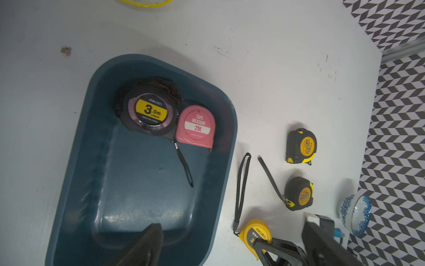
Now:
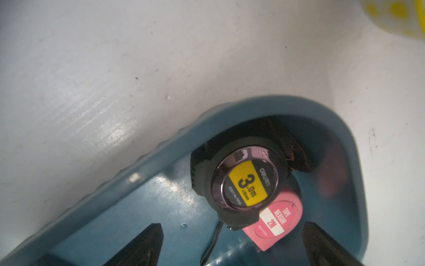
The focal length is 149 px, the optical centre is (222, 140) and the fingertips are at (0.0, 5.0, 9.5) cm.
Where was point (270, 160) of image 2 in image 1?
[150, 93]
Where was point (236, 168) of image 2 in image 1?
[137, 105]
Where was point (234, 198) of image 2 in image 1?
[151, 120]
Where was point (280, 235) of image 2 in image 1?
[210, 132]
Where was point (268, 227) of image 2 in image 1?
[198, 131]
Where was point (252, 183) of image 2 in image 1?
[152, 108]
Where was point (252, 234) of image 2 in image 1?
[192, 141]
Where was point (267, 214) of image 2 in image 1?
[189, 124]
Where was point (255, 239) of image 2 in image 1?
[197, 143]
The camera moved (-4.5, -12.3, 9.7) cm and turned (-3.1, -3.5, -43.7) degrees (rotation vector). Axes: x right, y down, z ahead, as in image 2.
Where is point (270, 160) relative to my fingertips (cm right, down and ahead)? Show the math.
Same point in image 1: (150, 93)
Lens distortion: small
Without the rotation = (150, 93) rotated by (3.1, 3.5, 43.7) degrees = (214, 52)
Shift in y = 52 − 160 = -108 px
Pixels from centre = 52 − 140 = -88 px
Depth = (focal length × move down − pixels from centre × move ahead) ÷ shift = (149 × (-12.3) − (-88) × 9.7) ÷ (-108) = (-1832.7 − (-853.6)) ÷ (-108) = -979.1 ÷ (-108) = 9.1 cm
Right of the camera = (x − centre x) × depth ÷ focal length = (270 − 222) × 9.1 ÷ 149 = 2.9 cm
Down from the camera = (y − centre y) × depth ÷ focal length = (160 − 140) × 9.1 ÷ 149 = 1.2 cm
From the fingertips = (right, down, depth) − fingertips = (2.9, 1.2, 9.1) − (0.0, 5.0, 9.5) = (2.9, -3.8, -0.4) cm
If I closed now, would that point be between the fingertips? no
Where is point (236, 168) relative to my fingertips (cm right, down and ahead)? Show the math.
Same point in image 1: (137, 105)
Lens distortion: small
Without the rotation = (137, 105) rotated by (3.1, 3.5, 43.7) degrees = (196, 52)
Shift in y = 52 − 168 = -116 px
Pixels from centre = 52 − 140 = -88 px
Depth = (focal length × move down − pixels from centre × move ahead) ÷ shift = (149 × (-12.3) − (-88) × 9.7) ÷ (-116) = (-1832.7 − (-853.6)) ÷ (-116) = -979.1 ÷ (-116) = 8.4 cm
Right of the camera = (x − centre x) × depth ÷ focal length = (236 − 222) × 8.4 ÷ 149 = 0.8 cm
Down from the camera = (y − centre y) × depth ÷ focal length = (168 − 140) × 8.4 ÷ 149 = 1.6 cm
From the fingertips = (right, down, depth) − fingertips = (0.8, 1.6, 8.4) − (0.0, 5.0, 9.5) = (0.8, -3.4, -1.1) cm
If I closed now, would that point be between the fingertips? no
